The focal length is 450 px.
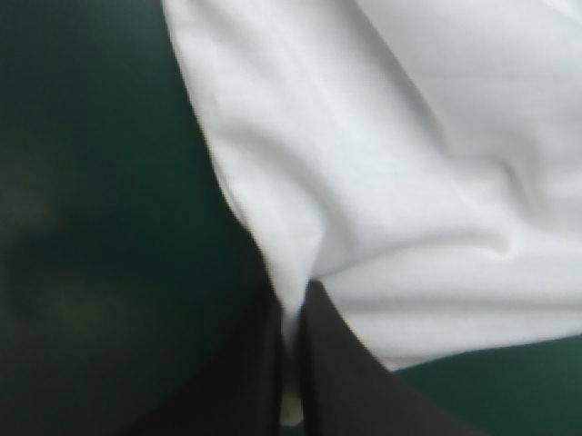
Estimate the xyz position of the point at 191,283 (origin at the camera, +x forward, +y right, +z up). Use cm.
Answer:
(11.1, -2.4, -2.2)

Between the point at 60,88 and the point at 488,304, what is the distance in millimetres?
118

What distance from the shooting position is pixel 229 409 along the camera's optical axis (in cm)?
6.4

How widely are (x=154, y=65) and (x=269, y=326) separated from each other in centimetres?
5.9

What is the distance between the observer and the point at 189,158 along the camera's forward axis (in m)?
0.102

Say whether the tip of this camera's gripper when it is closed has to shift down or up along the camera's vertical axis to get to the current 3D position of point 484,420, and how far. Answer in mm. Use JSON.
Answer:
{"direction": "down", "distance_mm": 40}

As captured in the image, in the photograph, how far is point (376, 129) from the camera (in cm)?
10.6

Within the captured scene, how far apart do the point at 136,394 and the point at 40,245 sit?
4.6 cm

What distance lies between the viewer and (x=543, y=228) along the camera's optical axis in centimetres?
12.0

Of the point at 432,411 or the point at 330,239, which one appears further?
the point at 330,239

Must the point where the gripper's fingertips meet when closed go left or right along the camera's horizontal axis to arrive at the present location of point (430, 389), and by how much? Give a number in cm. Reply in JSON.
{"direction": "right", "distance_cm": 4.1}

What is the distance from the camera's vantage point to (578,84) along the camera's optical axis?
10.4cm

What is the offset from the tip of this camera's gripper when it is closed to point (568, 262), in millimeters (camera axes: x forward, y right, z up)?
(2, 74, 14)

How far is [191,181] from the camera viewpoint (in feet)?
0.340

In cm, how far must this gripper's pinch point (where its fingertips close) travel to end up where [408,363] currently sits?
3.9

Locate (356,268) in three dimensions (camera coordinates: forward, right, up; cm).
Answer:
(11.6, 1.8, -1.9)

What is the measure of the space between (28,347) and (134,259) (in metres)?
0.033

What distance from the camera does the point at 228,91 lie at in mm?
95

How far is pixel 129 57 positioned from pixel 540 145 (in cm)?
9.6

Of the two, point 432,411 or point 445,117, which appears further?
point 445,117

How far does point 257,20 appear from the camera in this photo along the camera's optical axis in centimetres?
9.3

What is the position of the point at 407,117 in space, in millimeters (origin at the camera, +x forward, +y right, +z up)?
(106, 28, 18)

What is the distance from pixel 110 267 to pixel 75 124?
34 millimetres

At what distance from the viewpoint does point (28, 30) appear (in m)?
0.090

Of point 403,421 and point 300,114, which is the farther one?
point 300,114
